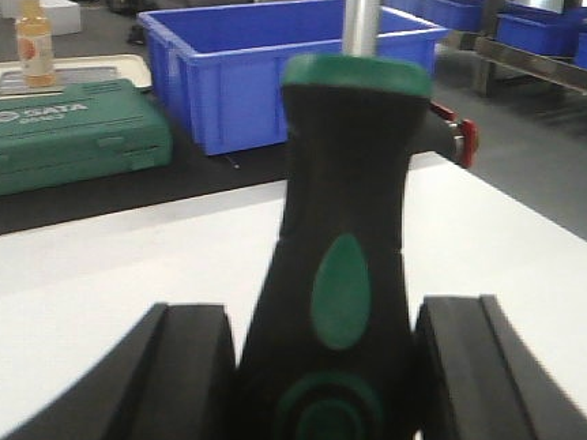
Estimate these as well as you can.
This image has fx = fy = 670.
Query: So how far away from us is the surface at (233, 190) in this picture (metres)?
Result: about 1.076 metres
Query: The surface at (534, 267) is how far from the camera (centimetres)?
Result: about 87.2 centimetres
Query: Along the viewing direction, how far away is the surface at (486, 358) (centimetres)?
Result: about 9.1 centimetres
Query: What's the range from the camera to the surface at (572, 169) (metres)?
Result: about 2.878 metres
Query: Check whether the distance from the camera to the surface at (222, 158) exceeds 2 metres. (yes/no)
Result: no
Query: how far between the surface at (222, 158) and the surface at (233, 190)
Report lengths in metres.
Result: about 0.061 metres
